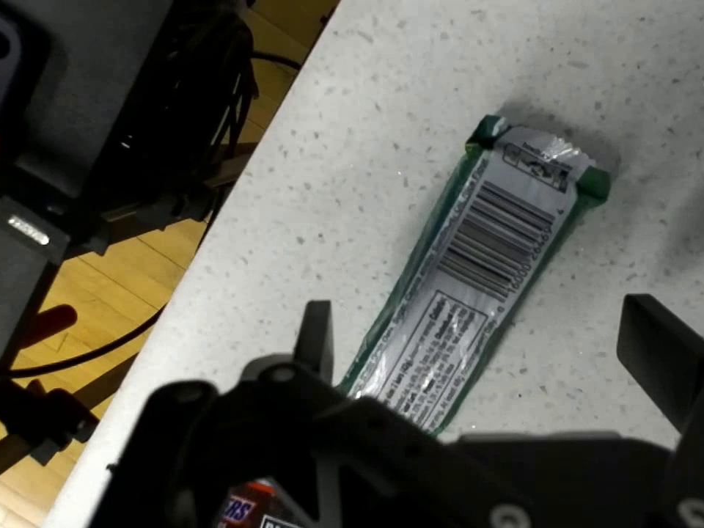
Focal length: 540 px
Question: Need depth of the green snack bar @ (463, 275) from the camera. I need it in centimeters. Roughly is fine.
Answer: Approximately 17 centimeters.

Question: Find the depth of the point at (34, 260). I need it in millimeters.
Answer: Maybe 282 millimeters.

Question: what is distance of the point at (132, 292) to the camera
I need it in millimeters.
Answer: 1202 millimeters.

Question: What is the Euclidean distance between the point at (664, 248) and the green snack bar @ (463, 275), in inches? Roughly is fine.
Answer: My estimate is 3 inches.

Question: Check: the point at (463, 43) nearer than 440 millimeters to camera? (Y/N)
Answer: Y

